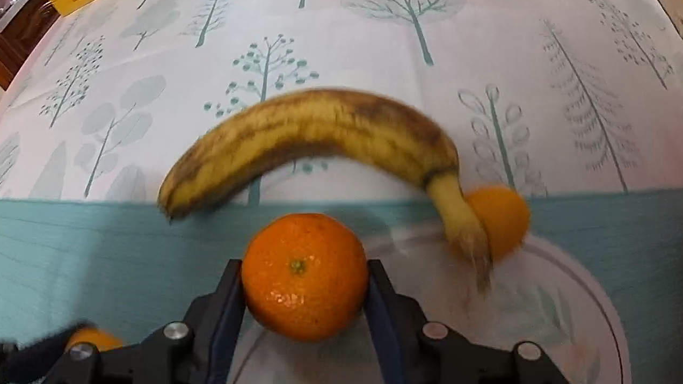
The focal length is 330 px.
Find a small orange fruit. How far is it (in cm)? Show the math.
Position in the image: (304, 274)
Edge pixels: (241, 277), (367, 277)
Size in pixels = 367 - 241 = 126 px
Physical size: about 4.2 cm
Distance from the camera = focal length * physical size / size in pixels = 330 * 4.2 / 126 = 11.0 cm
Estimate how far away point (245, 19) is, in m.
0.236
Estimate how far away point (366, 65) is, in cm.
18.6
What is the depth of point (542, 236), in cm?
12.1
